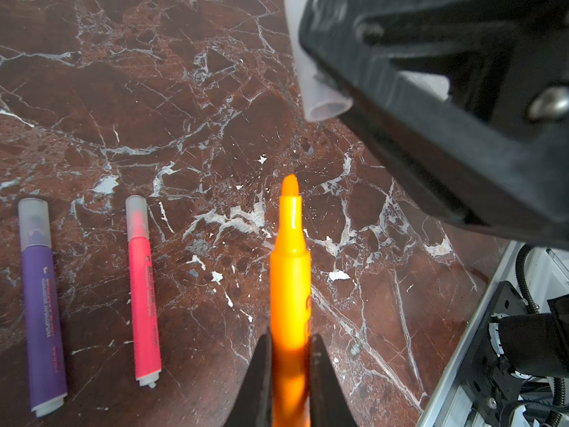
Query: How much distance separates the camera from the spot at pixel (110,68)?
Result: 268 mm
Query: So which is further, the spot at pixel (111,300) or the spot at pixel (388,15)?
Result: the spot at pixel (111,300)
Query: Any idea how far the spot at pixel (81,214) is from the spot at pixel (388,15)?
Result: 246 mm
